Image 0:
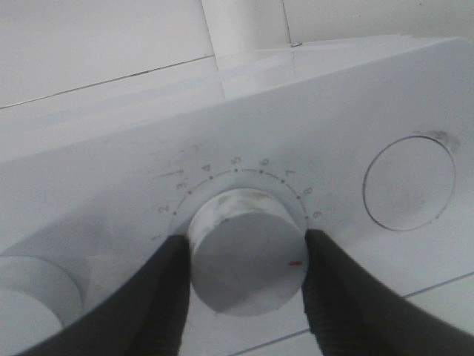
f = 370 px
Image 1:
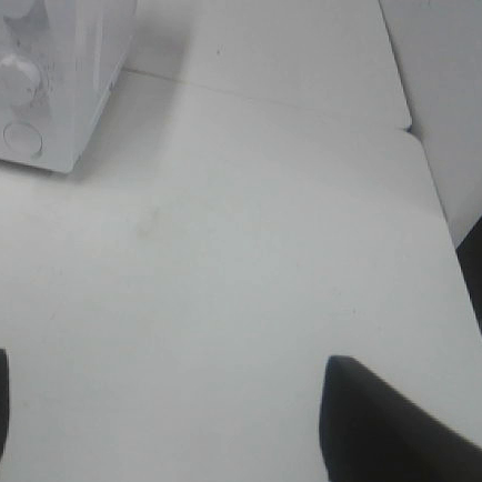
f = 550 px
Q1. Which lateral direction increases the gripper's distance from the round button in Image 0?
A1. left

